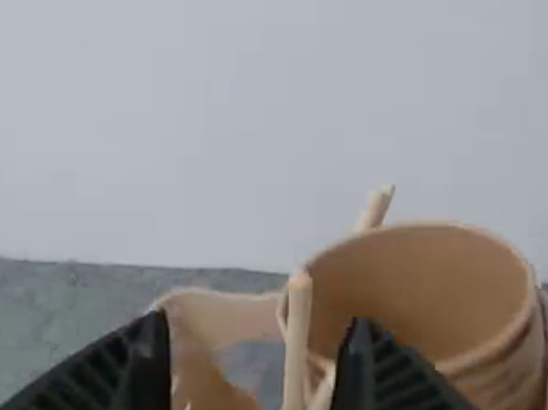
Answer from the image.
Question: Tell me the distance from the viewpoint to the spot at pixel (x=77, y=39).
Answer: 55.5 centimetres

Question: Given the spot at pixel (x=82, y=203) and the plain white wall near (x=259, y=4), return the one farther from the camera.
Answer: The spot at pixel (x=82, y=203)

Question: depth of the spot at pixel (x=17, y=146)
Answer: 64.6 centimetres

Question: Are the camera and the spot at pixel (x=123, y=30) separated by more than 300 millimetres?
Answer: Yes

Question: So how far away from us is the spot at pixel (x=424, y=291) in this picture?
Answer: 26.6 centimetres

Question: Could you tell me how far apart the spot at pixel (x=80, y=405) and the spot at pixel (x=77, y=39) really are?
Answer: 49.6 centimetres

